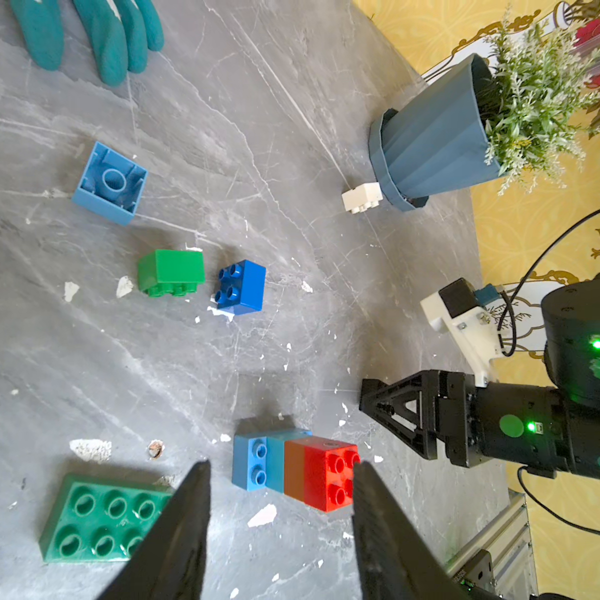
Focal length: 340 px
Give the sideways, vertical and forward/back distances from the fingertips to the small green brick located at (102, 517). Measure in inches. Use a full sentence. Getting the fingertips onto the small green brick located at (102, 517) requires moving 3.5 in left, 3.4 in down and 1.6 in forward.
Where is the blue brick located at (109, 190) vertically relative to where my hand is pointing, in the wrist camera image, in inches? Use a full sentence. In the tool frame, the up-or-down offset from the tool line to the blue brick located at (109, 190) is 1.9 in up.
Is the target, the blue brick located at (109, 190), left or right of where the fingers are? Use a full sentence. The lateral correction needed for the blue brick located at (109, 190) is to the left.
Advance the TCP 3.5 in along its approach direction: would it remain short of the blue brick located at (109, 190)? yes
